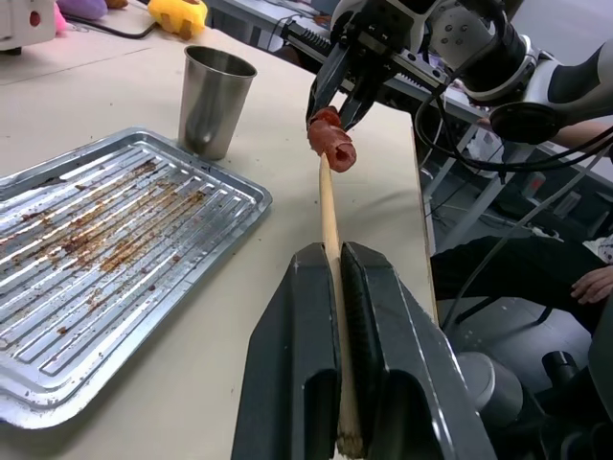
**Which lies at a shorter distance from the camera: the point at [106, 427] or the point at [536, 96]?**
The nearer to the camera, of the point at [106, 427] and the point at [536, 96], is the point at [106, 427].

**i need the depth for the point at [524, 39]
Give it in centimetres.**
Relative to the camera, the point at [524, 39] sits at a depth of 33.2 centimetres.

**If you stretched a string from the point at [270, 226] straight to the point at [603, 59], how long would it be? Give it in centimetres.**
The real-world distance between the point at [270, 226] and the point at [603, 59] is approximately 31.4 centimetres.

**Checking: how far is the point at [420, 245] from the point at [293, 227]? Give it in centimetres.**
The direct distance between the point at [420, 245] and the point at [293, 227] works out to 13.4 centimetres.

**At what distance from the camera does the point at [420, 245] appear? Give it in centimetres.**
As far as I can tell, the point at [420, 245] is 37.0 centimetres from the camera.

**I'd like the distance from the camera to the point at [293, 227]. Give it in centimetres.**
In camera coordinates, the point at [293, 227] has a depth of 32.2 centimetres.

**Not the pixel distance, the real one: how far is the point at [106, 427] from the point at [536, 96]? Give it in centimetres.**
distance from the point at [106, 427] to the point at [536, 96] is roughly 41.1 centimetres

**depth from camera for the point at [603, 59]
Give it in centimetres.**
The point at [603, 59] has a depth from the camera of 31.6 centimetres.

